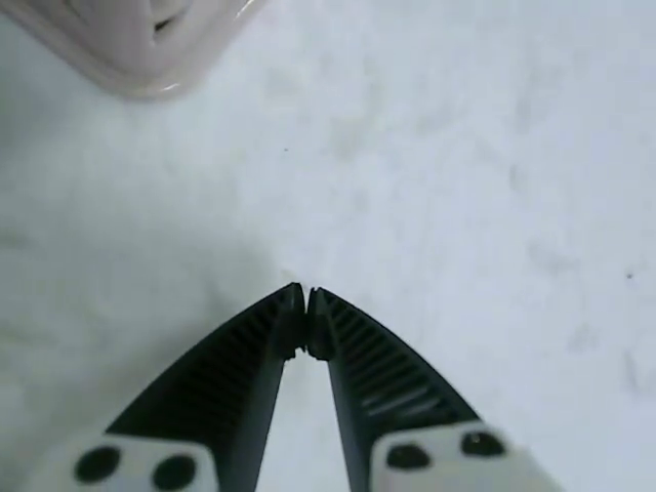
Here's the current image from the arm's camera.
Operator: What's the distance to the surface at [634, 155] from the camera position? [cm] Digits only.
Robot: 22.5
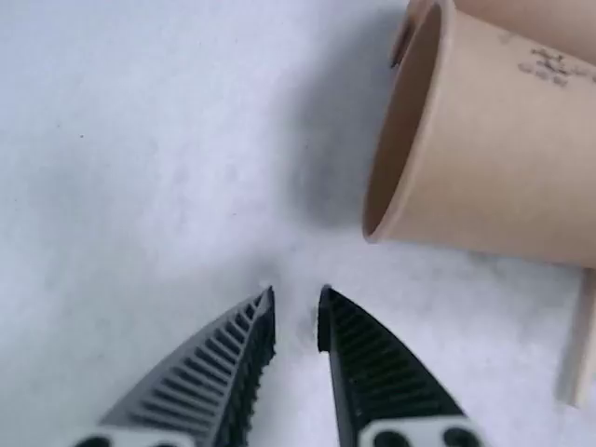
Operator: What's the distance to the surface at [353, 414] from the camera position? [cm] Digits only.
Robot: 8.5
